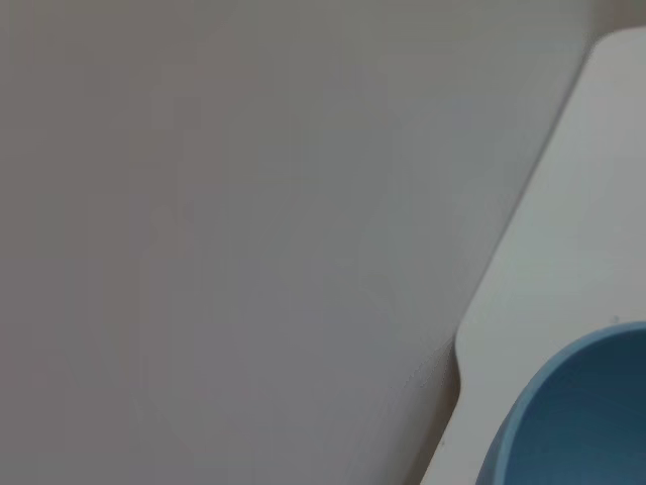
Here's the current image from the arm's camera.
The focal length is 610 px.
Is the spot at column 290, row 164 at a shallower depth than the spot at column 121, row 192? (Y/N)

N

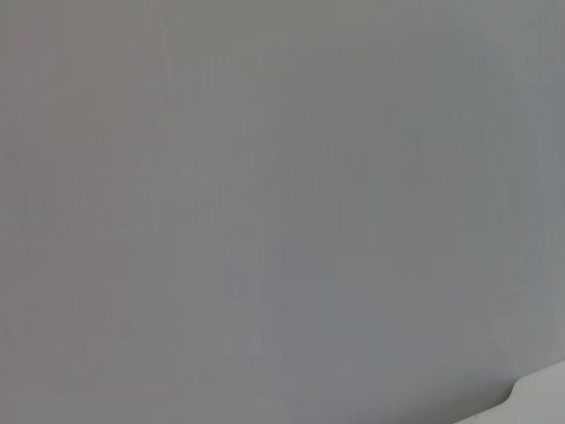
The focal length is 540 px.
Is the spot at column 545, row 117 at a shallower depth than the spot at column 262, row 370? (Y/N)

N

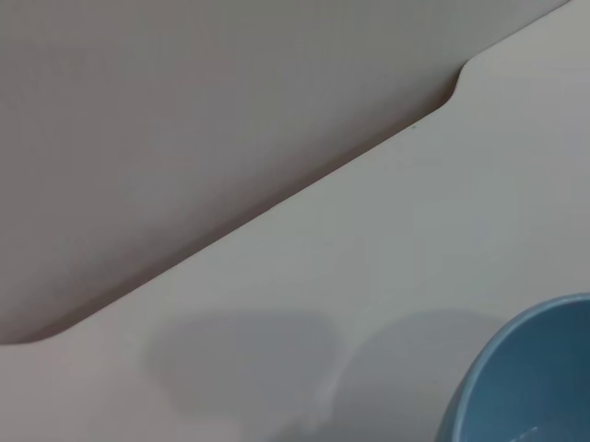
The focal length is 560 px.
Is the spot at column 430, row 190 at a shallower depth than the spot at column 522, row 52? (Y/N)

Y

